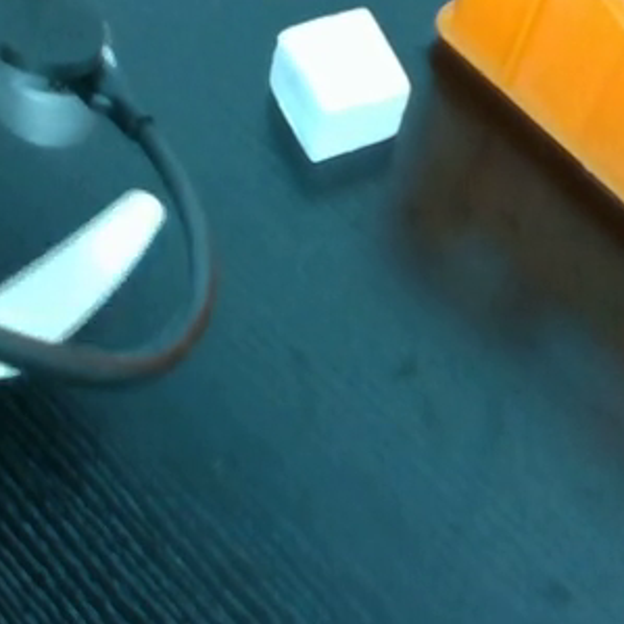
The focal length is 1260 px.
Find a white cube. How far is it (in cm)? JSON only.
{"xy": [339, 82], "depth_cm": 40.9}
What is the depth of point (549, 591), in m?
0.370
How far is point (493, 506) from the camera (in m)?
0.379
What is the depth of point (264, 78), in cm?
43.3
